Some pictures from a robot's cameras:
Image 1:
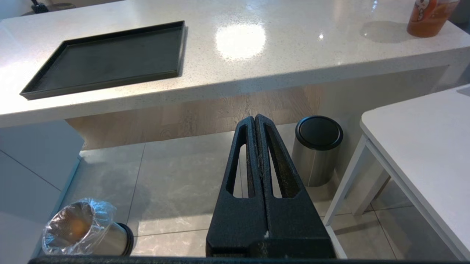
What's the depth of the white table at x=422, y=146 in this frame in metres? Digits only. 0.434
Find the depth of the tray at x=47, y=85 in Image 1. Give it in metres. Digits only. 0.543
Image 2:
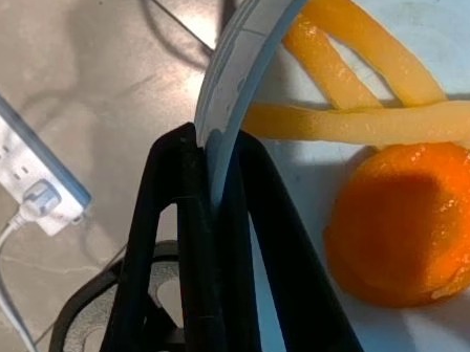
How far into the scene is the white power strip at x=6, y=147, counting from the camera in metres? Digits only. 0.708
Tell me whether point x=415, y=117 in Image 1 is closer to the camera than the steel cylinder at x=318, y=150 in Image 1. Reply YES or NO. YES.
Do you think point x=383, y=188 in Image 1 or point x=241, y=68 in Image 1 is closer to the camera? point x=241, y=68 in Image 1
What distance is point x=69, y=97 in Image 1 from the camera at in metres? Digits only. 0.507
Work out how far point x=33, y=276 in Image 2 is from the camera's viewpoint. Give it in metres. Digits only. 0.795
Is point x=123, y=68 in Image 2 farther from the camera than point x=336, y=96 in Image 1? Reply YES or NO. NO.
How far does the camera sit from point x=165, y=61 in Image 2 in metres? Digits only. 0.705
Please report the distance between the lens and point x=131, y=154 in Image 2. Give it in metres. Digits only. 0.740
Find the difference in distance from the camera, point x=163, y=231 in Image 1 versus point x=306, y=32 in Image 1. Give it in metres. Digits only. 0.576
